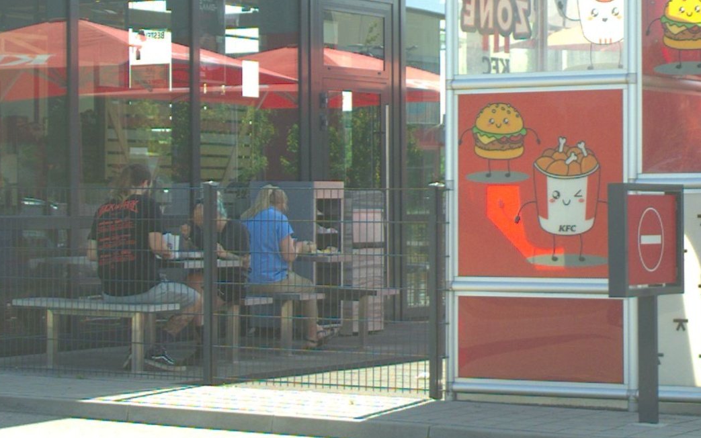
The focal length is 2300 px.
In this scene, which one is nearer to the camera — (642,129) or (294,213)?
(642,129)

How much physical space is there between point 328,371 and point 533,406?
287cm

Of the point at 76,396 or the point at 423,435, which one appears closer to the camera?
the point at 423,435

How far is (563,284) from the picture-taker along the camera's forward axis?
1349 centimetres

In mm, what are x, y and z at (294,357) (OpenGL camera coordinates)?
(-421, -1038, -17446)

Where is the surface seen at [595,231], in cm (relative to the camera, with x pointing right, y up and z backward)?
(143, -7, -1342)

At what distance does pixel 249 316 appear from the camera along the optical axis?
16680 millimetres

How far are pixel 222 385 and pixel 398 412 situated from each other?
6.38 feet

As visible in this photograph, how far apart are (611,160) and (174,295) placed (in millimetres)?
3678

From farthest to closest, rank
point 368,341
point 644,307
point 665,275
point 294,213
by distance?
point 368,341 > point 294,213 > point 644,307 > point 665,275

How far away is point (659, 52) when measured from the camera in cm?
1315

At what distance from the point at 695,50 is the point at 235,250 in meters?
4.43

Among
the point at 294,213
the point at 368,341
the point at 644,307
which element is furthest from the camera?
the point at 368,341

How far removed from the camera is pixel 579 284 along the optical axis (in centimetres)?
1345

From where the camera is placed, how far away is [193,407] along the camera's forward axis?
13325 millimetres

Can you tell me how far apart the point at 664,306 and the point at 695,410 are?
2.89 ft

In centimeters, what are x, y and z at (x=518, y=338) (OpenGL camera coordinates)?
(100, -70, -1369)

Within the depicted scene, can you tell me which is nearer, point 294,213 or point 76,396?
point 76,396

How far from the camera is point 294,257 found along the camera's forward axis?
1742cm

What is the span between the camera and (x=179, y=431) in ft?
42.6

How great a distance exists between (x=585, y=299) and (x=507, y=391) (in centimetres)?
76

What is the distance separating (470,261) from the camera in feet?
45.3

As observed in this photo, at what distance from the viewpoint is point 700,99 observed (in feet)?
45.1
